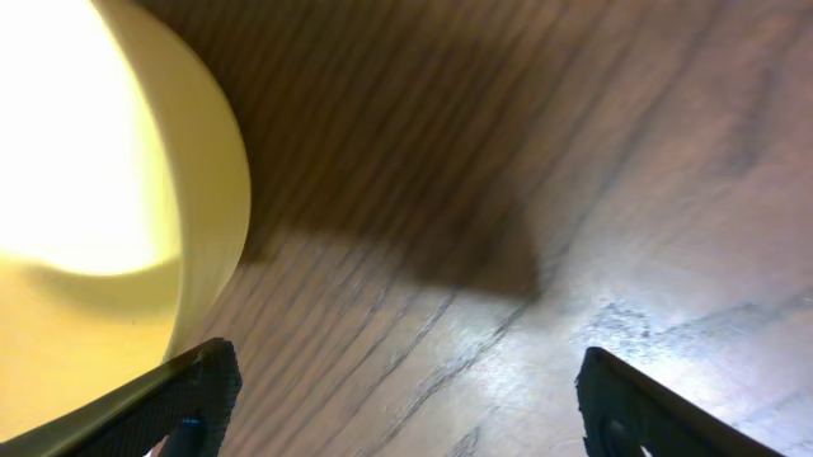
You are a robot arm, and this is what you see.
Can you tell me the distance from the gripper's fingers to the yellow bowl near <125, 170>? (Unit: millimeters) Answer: 99
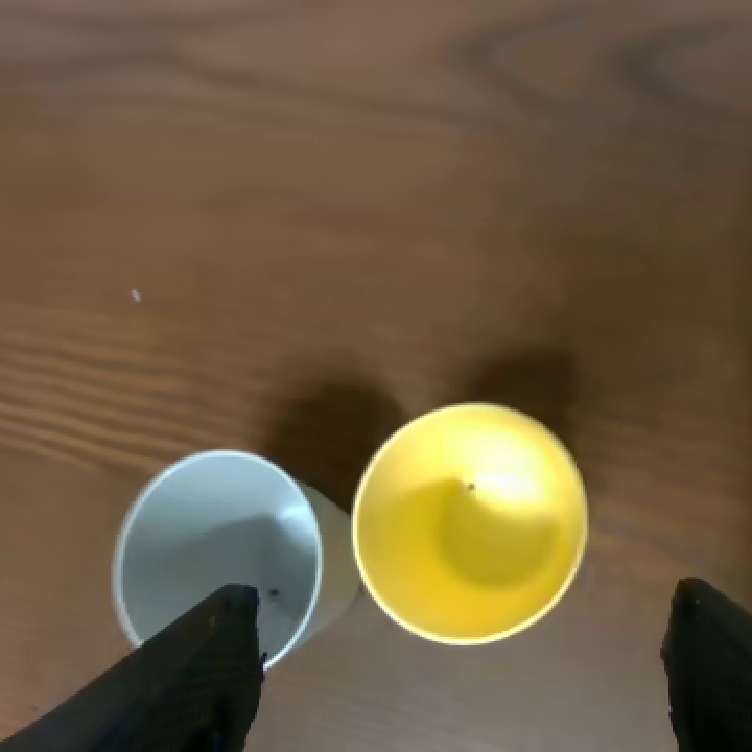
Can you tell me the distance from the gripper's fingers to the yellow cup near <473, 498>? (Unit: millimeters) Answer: 206
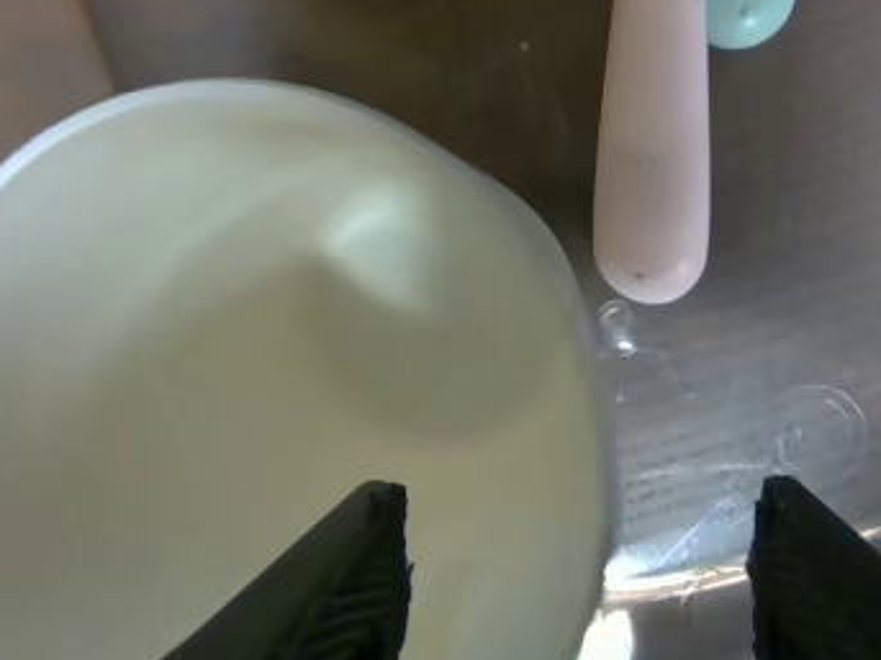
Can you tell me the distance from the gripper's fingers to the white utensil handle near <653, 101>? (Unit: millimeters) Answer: 88
